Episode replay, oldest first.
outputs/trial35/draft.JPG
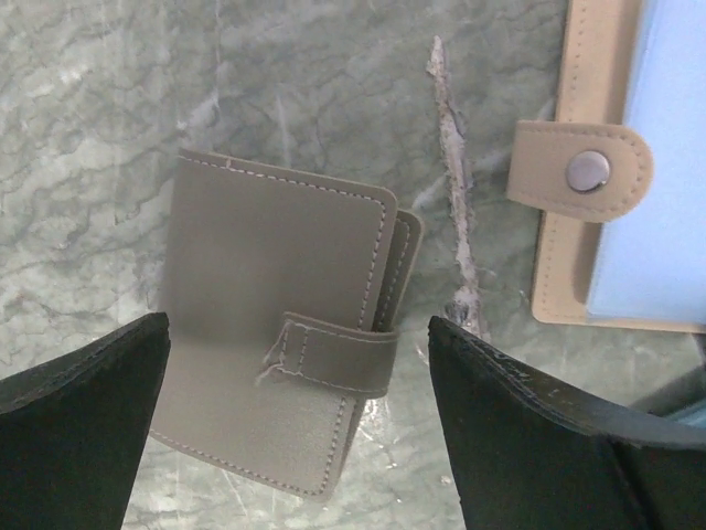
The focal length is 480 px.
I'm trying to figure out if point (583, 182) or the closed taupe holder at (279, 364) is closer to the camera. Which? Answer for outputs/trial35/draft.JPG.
Point (583, 182).
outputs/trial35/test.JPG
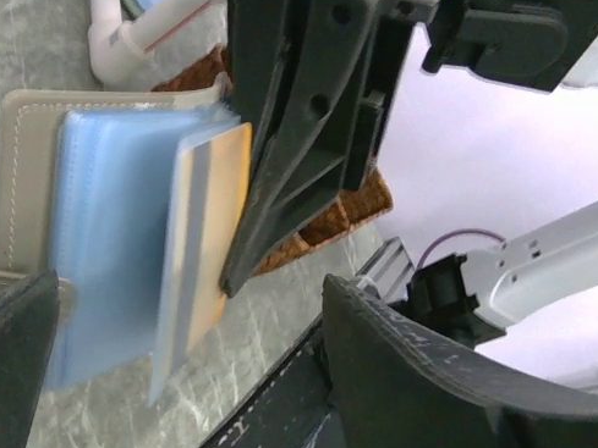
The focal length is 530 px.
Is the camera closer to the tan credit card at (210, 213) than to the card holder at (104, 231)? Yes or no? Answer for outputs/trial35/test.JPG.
No.
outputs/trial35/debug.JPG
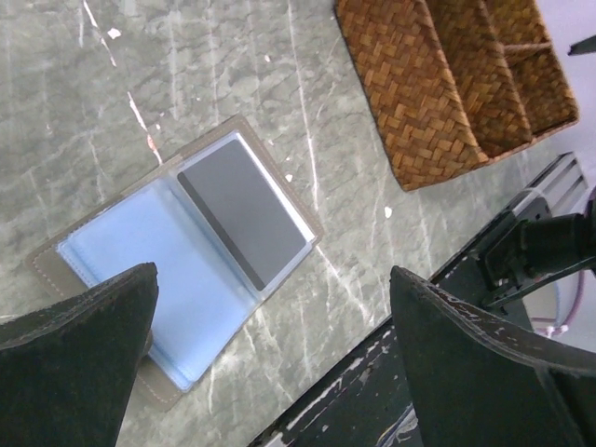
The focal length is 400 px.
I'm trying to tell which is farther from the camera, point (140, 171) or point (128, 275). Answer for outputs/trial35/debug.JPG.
Point (140, 171).
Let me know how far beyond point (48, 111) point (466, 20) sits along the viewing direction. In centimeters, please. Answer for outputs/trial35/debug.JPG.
18.0 cm.
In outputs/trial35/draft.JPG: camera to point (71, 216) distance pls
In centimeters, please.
16.4 cm.
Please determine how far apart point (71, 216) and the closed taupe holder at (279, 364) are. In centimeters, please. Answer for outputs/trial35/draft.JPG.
9.4 cm.
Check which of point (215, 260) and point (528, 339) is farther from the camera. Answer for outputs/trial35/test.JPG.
Point (528, 339).
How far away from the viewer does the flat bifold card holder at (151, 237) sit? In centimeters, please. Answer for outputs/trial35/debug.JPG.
21.2 cm.
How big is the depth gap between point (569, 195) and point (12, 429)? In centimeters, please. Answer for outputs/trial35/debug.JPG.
54.6 cm.
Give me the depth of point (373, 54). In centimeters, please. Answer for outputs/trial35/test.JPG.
22.2 cm.
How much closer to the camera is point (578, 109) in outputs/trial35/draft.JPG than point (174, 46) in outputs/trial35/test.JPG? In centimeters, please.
38.2 cm.
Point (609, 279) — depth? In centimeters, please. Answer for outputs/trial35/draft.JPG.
14.9 cm.
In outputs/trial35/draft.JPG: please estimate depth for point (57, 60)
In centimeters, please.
15.2 cm.
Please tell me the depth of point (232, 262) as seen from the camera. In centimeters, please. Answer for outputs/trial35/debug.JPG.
23.8 cm.
